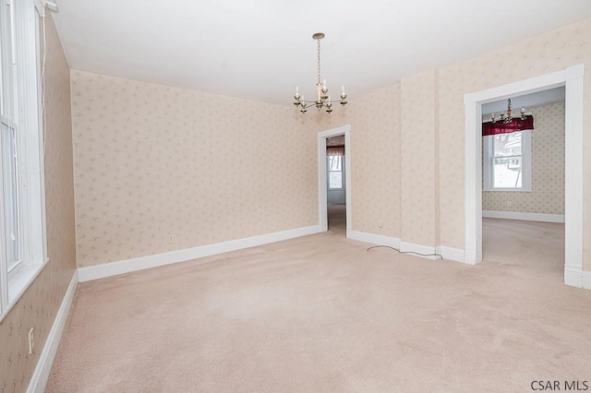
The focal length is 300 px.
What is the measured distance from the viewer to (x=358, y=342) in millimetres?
2150

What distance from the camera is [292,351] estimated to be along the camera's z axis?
80.9 inches

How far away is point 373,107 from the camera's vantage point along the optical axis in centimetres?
528

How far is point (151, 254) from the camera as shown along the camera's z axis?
4.31 metres

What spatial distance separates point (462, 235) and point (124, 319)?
4.13 m

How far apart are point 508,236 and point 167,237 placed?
6105 mm

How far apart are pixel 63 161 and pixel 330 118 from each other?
15.1 feet

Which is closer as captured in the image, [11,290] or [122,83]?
[11,290]

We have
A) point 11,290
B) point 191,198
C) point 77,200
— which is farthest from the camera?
point 191,198

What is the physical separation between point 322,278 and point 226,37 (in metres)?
2.87

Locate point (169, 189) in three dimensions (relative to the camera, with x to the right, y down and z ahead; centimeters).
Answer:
(-190, -10, 447)

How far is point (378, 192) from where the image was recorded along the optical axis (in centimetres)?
535

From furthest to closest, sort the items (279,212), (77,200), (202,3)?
(279,212) → (77,200) → (202,3)

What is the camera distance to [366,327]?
7.79 feet

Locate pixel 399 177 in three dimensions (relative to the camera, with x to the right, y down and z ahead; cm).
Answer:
(174, -32, 495)

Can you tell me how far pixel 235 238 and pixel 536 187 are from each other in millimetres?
7463

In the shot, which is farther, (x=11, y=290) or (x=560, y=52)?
(x=560, y=52)

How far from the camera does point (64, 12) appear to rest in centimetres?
255

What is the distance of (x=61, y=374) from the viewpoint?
1871mm

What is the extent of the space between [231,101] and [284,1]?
2815 mm

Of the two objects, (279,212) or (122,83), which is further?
(279,212)

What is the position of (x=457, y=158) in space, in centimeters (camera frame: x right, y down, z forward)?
(223, -53, 408)

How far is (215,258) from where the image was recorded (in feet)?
15.1
